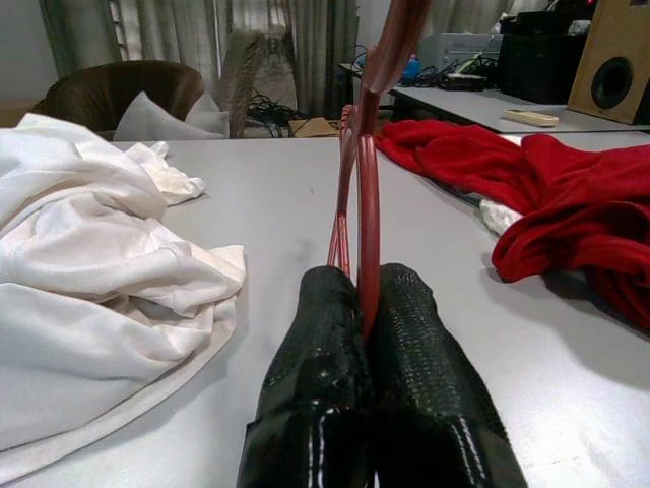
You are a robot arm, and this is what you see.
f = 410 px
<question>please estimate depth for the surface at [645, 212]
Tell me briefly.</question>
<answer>Looking through the camera, the surface at [645, 212] is about 28.3 centimeters away.</answer>
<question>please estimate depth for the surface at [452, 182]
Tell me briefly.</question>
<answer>Looking through the camera, the surface at [452, 182] is about 50.5 centimeters away.</answer>
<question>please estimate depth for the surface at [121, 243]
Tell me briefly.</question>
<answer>Looking through the camera, the surface at [121, 243] is about 25.6 centimeters away.</answer>
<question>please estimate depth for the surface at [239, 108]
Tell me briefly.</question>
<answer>Looking through the camera, the surface at [239, 108] is about 130.7 centimeters away.</answer>
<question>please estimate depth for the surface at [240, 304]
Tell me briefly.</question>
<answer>Looking through the camera, the surface at [240, 304] is about 30.6 centimeters away.</answer>
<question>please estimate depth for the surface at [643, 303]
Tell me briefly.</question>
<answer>Looking through the camera, the surface at [643, 303] is about 28.1 centimeters away.</answer>
